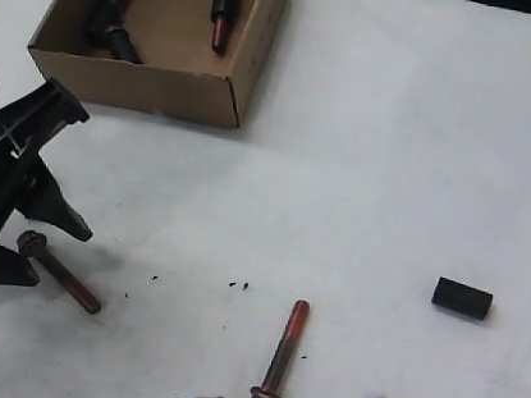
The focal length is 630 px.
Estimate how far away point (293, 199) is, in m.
0.440
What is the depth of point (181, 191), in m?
0.447
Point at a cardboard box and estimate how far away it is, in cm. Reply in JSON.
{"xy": [134, 79], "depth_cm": 44.0}
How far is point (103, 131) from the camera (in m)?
0.472
